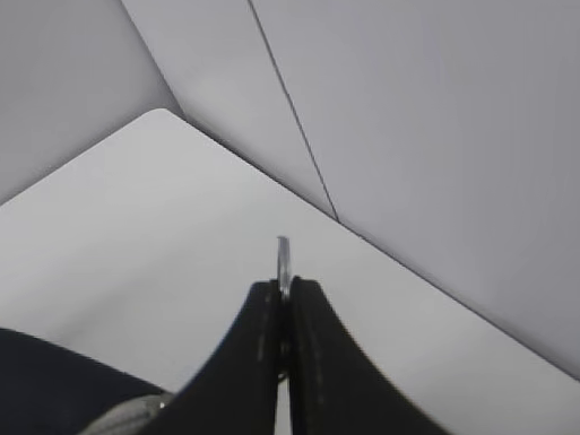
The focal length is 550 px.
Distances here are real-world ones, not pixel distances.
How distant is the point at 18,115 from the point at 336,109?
51.4 centimetres

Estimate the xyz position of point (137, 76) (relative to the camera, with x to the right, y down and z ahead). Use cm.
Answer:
(-20.7, -19.2, 74.7)

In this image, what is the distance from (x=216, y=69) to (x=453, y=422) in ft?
1.13

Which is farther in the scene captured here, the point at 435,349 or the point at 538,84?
the point at 435,349

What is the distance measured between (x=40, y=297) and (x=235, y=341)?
1.616ft

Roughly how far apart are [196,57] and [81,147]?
0.29 meters

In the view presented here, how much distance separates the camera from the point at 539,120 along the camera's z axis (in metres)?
0.20

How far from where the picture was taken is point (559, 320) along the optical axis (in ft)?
0.87

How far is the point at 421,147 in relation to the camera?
0.900 ft

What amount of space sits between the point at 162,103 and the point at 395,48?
592 millimetres

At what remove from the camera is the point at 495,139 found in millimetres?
222

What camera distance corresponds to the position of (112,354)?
0.43m

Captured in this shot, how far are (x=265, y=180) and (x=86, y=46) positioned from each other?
0.34 meters

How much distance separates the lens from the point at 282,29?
12.82 inches

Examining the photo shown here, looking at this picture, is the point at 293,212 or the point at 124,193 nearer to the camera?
the point at 293,212

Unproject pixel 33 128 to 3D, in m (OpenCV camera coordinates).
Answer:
(-0.324, -0.113, 0.702)

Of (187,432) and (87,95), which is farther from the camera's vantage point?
(87,95)

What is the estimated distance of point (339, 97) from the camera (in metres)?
0.32

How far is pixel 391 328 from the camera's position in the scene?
1.147 ft

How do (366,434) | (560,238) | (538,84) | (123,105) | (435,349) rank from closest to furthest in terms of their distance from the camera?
(366,434) < (538,84) < (560,238) < (435,349) < (123,105)

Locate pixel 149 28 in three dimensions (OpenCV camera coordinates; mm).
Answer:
(-161, -217, 632)

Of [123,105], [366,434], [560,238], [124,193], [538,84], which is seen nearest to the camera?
[366,434]

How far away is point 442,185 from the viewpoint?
0.28m
